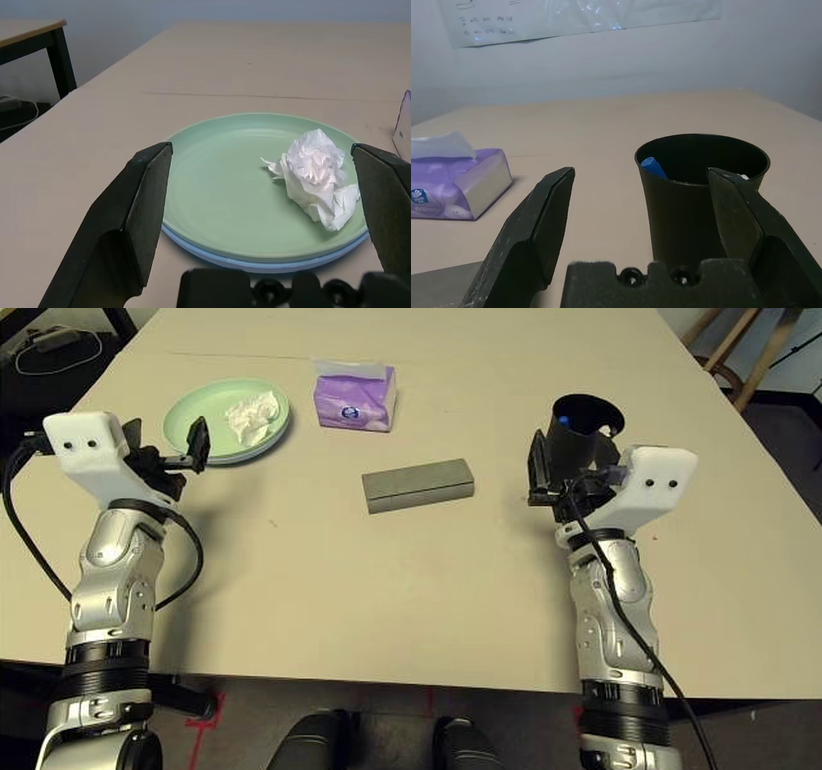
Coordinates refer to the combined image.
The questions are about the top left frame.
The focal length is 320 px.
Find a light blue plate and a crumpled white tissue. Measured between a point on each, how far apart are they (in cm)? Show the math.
Light blue plate: pixel (224, 260), depth ≈ 19.3 cm
Crumpled white tissue: pixel (318, 177), depth ≈ 21.4 cm
Gap in the image plane ≈ 7.8 cm
Depth gap = 21.4 − 19.3 = 2.1 cm
Straight-line distance = √(gap in the image plane² + depth gap²) = √(7.8² + 2.1²) = 8.1 cm
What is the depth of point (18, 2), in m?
1.513
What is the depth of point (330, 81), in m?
0.524
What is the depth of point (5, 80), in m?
1.867
